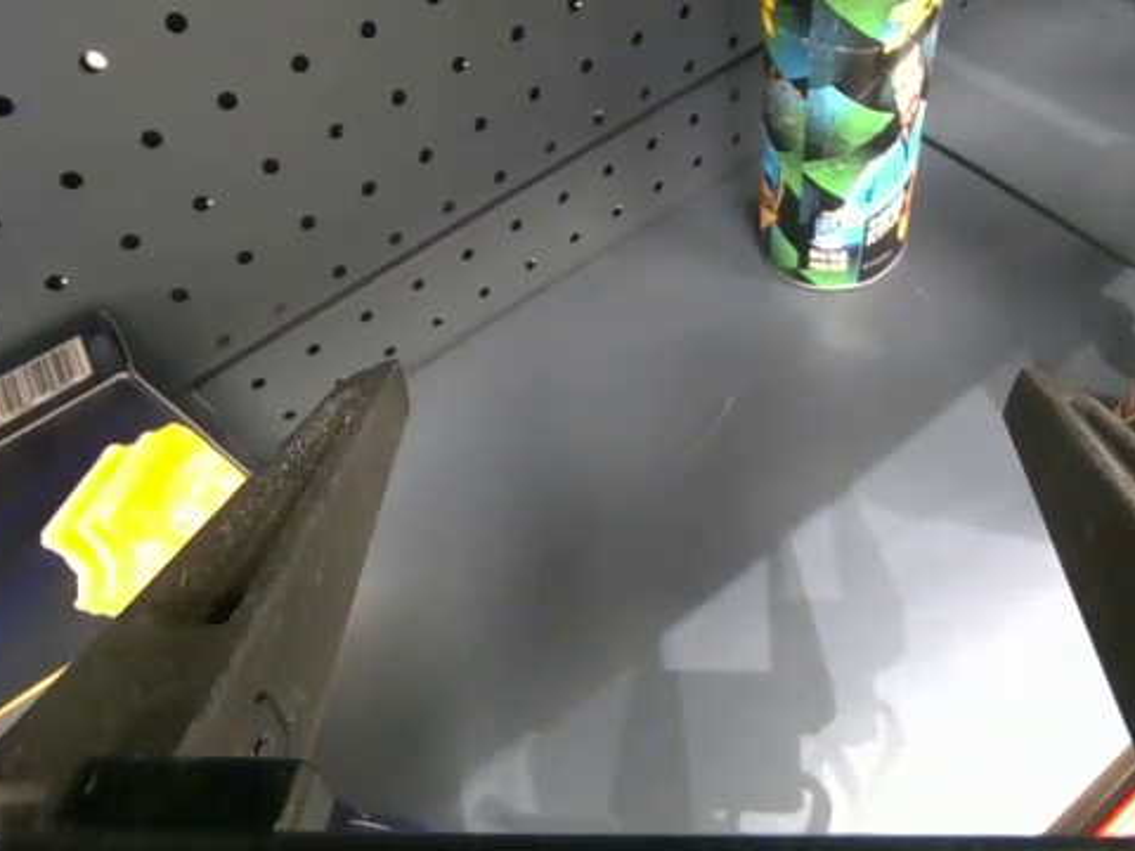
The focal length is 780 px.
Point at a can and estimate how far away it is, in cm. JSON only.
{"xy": [847, 46], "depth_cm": 25.1}
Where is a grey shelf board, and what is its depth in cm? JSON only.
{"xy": [717, 625], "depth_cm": 27.6}
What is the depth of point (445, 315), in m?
0.341
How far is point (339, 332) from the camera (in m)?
0.312
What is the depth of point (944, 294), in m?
0.348
